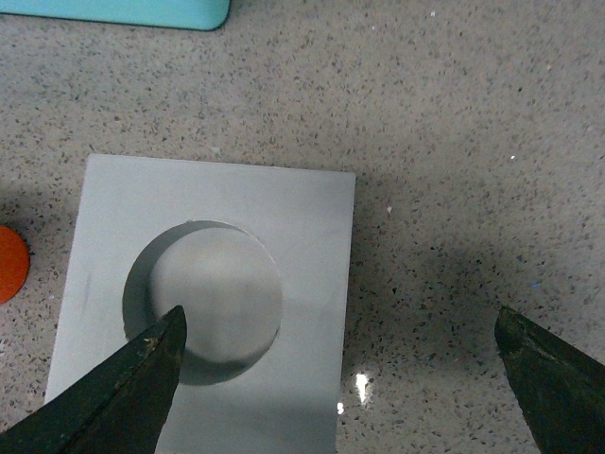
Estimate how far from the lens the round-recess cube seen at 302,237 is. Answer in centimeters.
The round-recess cube seen at 302,237 sits about 11.7cm away.
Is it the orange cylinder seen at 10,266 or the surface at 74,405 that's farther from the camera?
Farther: the orange cylinder seen at 10,266
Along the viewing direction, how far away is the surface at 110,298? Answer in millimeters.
Approximately 117mm.
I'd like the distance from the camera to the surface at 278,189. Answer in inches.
That's 4.7in.
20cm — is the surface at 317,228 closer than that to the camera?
Yes
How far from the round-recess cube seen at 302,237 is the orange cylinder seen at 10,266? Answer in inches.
About 6.5in.
